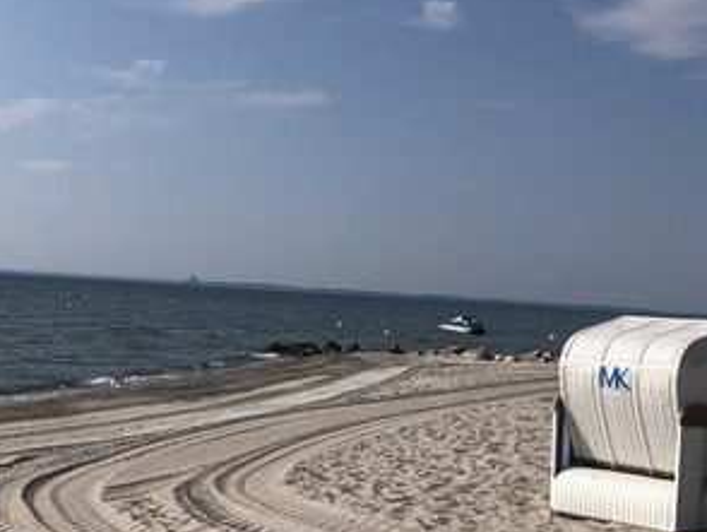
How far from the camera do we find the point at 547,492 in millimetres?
13153

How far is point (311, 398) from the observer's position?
27.9 metres

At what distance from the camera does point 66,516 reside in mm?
11440

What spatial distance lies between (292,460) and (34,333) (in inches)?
1450

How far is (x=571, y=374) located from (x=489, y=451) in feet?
16.4

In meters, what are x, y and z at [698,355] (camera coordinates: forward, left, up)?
(11.44, -3.41, -0.92)

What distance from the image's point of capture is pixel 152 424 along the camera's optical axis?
20.7 metres

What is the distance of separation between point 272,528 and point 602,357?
12.7ft

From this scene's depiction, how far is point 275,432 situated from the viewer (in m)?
19.7

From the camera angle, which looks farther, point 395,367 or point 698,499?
point 395,367

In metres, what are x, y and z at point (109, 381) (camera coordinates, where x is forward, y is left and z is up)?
(31.55, 7.31, -3.48)

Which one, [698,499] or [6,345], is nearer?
[698,499]

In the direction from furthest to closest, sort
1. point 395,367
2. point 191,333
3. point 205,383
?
point 191,333 → point 395,367 → point 205,383

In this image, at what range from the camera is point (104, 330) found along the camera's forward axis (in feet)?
183

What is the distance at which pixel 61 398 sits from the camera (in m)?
25.9

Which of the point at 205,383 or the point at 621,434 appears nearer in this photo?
the point at 621,434

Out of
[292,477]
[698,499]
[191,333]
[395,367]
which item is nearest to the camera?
[698,499]

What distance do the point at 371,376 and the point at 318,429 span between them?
638 inches

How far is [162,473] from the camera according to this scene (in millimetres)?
14710

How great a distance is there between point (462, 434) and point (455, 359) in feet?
92.0

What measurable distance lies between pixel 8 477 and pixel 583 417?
24.3 feet

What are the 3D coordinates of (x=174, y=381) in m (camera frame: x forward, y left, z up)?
(32.90, 5.55, -3.61)

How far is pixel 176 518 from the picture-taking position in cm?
1133
